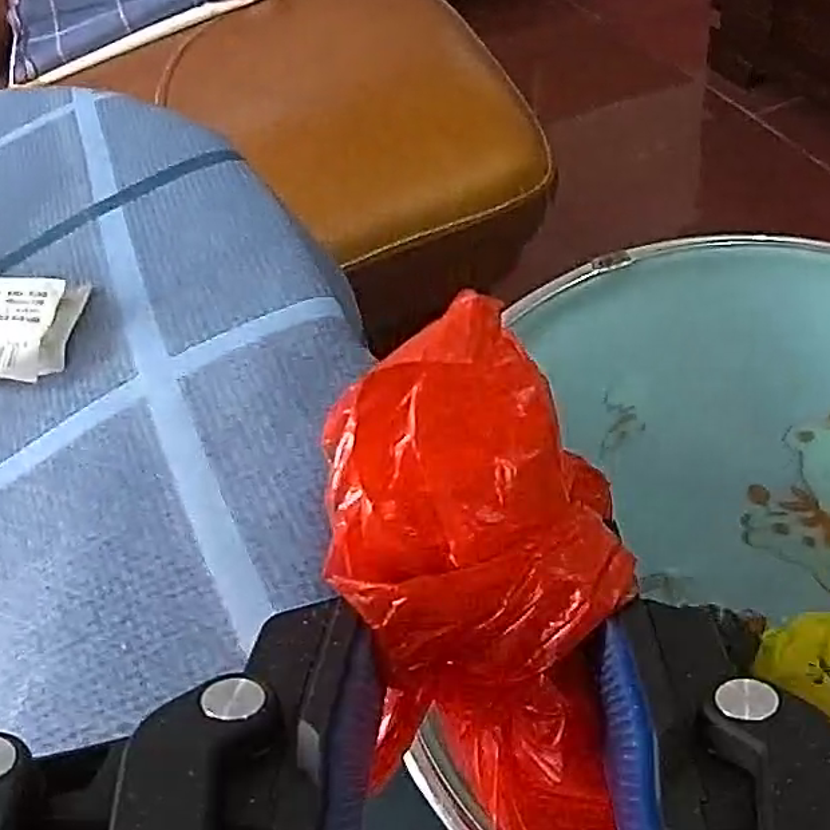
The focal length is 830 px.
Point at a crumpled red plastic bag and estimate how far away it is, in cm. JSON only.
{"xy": [470, 518], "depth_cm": 9.0}
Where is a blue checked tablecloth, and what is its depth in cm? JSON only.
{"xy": [16, 508], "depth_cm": 20.2}
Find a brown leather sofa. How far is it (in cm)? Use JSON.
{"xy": [245, 64], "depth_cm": 84.8}
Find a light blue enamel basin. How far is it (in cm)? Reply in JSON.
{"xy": [753, 334], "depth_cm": 28.5}
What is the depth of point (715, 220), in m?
1.221
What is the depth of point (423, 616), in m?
0.090
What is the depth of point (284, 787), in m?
0.067
